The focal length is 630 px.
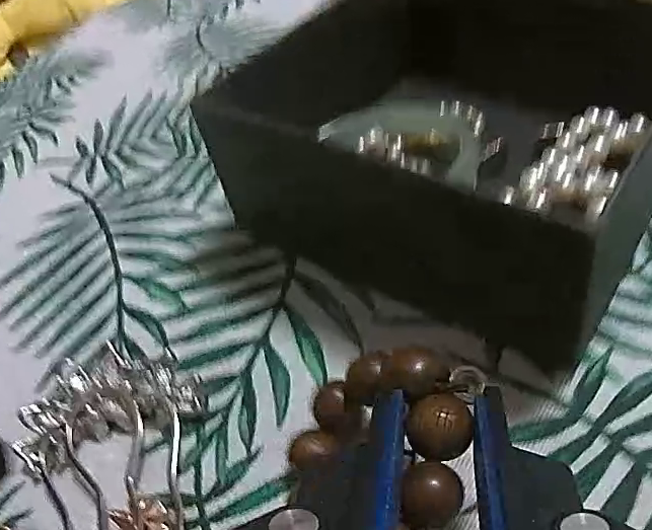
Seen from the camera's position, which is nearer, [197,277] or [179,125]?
[197,277]

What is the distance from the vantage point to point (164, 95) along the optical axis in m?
0.312

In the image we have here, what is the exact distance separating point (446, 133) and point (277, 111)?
0.201 feet

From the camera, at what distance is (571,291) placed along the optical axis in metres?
0.133

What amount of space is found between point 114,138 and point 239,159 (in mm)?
134

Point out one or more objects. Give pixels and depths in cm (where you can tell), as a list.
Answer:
- pearl strand (576,158)
- brown wooden bead bracelet (432,460)
- box (441,219): 14.5 cm

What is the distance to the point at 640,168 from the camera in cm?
13.5

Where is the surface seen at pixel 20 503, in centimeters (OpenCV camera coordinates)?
(-9.6, 7.1, 16.5)

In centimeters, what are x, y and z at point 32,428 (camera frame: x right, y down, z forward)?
(-9.7, 5.2, 18.3)

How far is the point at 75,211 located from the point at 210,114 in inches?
4.26

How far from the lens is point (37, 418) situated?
18.6cm

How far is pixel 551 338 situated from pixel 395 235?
4.8cm

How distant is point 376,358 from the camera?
0.137 m

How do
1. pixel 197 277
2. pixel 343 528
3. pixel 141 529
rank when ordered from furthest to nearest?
pixel 197 277
pixel 141 529
pixel 343 528

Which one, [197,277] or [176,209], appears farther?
[176,209]

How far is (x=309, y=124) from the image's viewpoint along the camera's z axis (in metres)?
0.231

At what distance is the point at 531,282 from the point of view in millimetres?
140

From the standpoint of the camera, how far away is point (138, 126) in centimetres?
29.4
